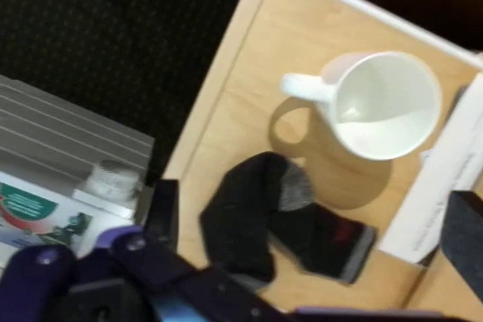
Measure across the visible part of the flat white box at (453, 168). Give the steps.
Real span ≈ 5.7 cm
Opposite edges: (428, 154), (474, 181)
Span in the image = √((474 - 428)² + (181 - 154)²) = 53 px
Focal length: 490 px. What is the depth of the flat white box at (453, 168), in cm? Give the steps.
Depth = focal length × real span / span in the image = 490 × 5.7 / 53 = 52.7 cm
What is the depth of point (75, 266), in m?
0.108
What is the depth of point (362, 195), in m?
0.521
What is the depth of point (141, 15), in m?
1.166
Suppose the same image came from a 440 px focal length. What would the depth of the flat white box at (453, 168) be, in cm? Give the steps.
Depth = focal length × real span / span in the image = 440 × 5.7 / 53 = 47.3 cm
